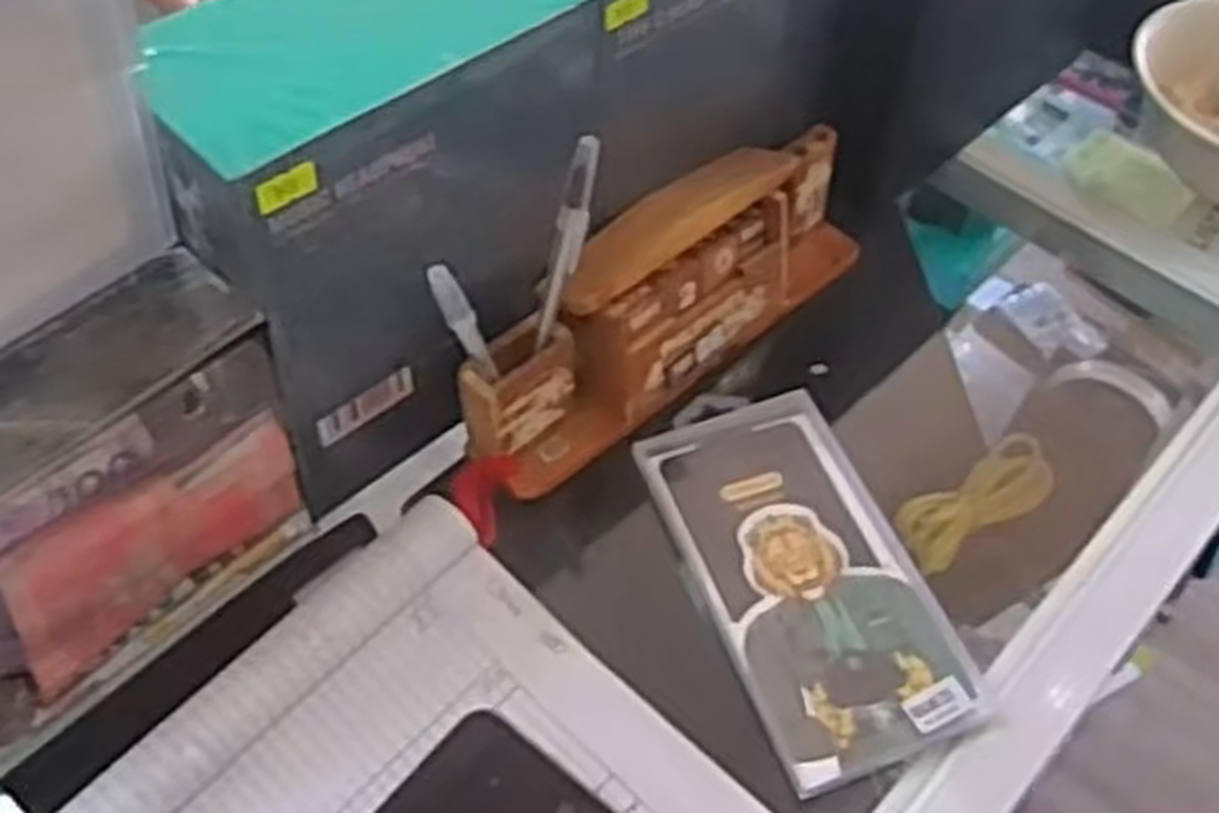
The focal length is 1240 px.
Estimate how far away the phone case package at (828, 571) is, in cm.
53.9
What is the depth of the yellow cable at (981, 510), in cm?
80.0
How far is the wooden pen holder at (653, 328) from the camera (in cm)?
58.3
